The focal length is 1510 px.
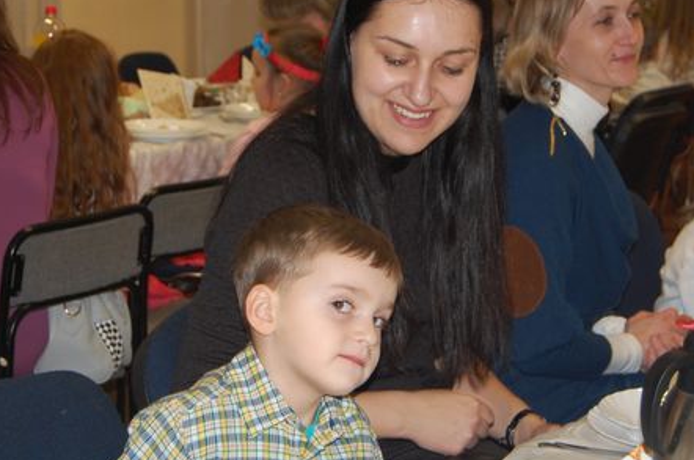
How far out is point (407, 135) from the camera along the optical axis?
214 centimetres

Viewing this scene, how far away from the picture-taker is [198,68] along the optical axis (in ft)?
26.3

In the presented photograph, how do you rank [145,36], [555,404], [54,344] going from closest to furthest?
[555,404], [54,344], [145,36]

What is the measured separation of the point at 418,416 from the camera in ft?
7.27

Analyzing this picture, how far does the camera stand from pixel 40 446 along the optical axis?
5.67 feet

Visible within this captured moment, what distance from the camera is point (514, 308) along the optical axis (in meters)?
2.66

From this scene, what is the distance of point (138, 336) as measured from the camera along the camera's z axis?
12.1 feet

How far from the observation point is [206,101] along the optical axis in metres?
5.34

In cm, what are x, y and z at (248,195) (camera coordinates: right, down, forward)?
(-13, -5, 203)

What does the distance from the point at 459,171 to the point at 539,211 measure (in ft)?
1.42

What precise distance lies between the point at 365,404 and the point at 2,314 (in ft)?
4.32

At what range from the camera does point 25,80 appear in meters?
3.52

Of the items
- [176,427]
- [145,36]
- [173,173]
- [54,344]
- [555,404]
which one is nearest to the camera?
[176,427]

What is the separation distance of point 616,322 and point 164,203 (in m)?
1.22

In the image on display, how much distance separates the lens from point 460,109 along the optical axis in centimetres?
219

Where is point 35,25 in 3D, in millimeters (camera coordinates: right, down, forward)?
(-1442, -944, 6938)

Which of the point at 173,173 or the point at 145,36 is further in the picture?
the point at 145,36

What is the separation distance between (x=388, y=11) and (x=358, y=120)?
161mm

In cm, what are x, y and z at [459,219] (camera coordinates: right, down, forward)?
(17, -2, 229)

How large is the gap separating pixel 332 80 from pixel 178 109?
9.83ft

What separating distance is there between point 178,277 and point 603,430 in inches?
92.9

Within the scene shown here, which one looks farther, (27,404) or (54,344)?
(54,344)

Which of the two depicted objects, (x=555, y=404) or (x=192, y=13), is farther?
(x=192, y=13)
